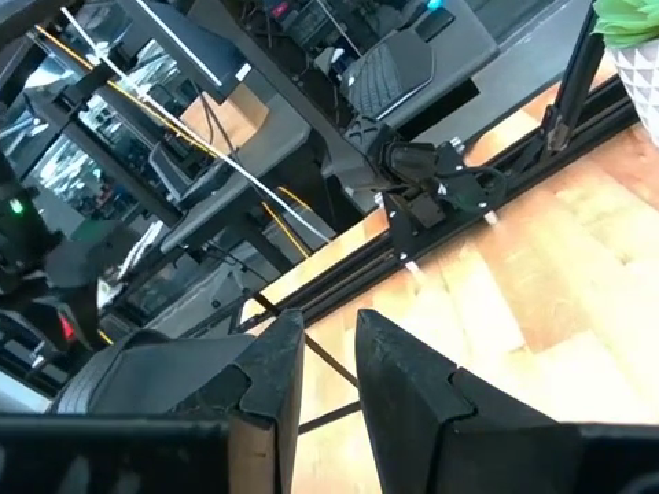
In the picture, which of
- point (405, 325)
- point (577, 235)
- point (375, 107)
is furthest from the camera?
point (375, 107)

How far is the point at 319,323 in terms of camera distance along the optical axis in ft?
2.056

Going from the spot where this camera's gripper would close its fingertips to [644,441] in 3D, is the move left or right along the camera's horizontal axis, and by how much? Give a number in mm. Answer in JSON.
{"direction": "right", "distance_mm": 24}

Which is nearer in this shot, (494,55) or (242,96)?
(494,55)

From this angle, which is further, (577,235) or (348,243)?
(348,243)

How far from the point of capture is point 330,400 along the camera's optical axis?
503mm

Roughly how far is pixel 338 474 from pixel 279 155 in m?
0.588

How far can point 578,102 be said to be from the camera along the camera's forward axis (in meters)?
0.475

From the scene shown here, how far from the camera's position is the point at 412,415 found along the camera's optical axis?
0.069m

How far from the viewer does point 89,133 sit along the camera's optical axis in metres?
0.958

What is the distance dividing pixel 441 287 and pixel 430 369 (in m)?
0.451

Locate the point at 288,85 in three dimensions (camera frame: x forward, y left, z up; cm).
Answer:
(45.0, 4.2, 16.4)

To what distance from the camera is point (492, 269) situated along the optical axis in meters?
0.478

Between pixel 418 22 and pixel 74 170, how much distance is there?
3.300 meters

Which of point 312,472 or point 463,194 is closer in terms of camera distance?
point 312,472

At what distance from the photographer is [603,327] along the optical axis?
0.359 m

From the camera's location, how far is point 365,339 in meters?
0.092

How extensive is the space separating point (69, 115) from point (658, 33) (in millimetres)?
1038

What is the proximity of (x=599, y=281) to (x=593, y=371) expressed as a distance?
83 mm

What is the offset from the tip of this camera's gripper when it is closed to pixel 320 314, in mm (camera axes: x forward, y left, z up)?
(519, 14, -76)

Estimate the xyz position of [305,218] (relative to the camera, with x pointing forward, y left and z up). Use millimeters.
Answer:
(928, 52, 58)

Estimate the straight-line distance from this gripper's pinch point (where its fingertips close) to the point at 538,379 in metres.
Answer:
0.313

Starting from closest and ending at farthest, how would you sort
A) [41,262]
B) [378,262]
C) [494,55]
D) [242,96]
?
[41,262], [378,262], [494,55], [242,96]

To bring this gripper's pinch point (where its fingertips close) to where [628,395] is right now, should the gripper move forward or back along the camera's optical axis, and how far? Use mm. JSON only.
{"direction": "forward", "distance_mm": 204}

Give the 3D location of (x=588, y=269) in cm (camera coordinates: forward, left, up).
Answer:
(40.3, -22.3, -2.0)

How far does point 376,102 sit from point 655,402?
65.8 cm

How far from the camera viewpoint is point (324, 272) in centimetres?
67.1
